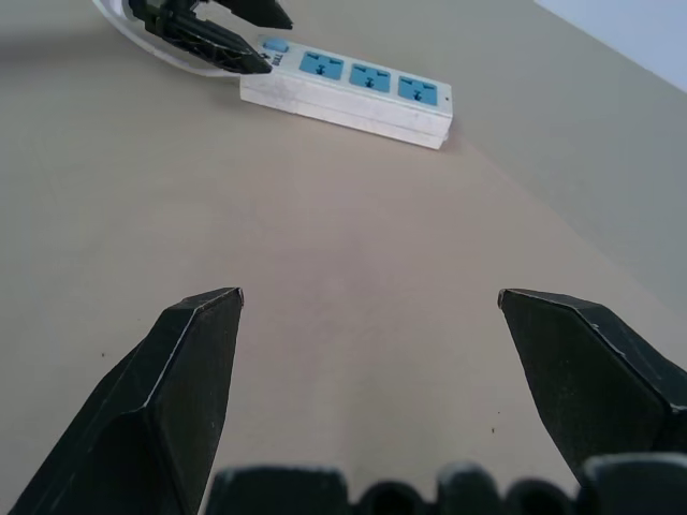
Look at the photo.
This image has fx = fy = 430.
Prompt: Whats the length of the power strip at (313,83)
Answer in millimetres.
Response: Approximately 152 mm.

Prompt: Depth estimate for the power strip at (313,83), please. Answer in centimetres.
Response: Approximately 33.8 cm.

